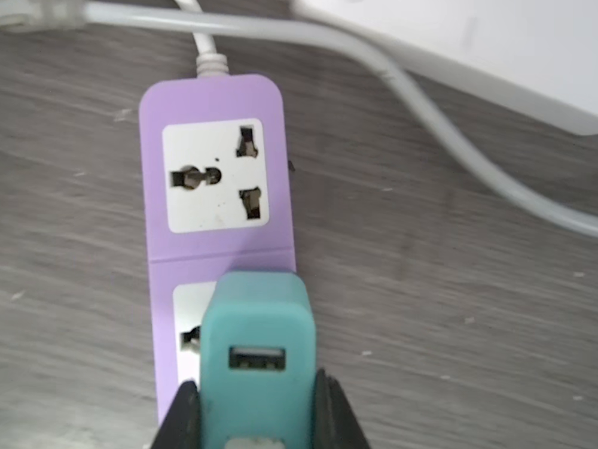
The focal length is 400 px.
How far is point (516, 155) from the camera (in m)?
0.166
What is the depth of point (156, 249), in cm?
12.7
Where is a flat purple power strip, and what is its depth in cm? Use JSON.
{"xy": [218, 179], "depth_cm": 13.1}
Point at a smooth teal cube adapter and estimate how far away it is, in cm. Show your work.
Location: (257, 322)
Edges: (198, 386), (314, 387)
Span in the image = √((314 - 198)² + (387 - 386)²) = 116 px
True span ≈ 2.5 cm
Depth = focal length · true span / span in the image = 400 · 2.5 / 116 = 8.6 cm
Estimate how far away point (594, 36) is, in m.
0.144
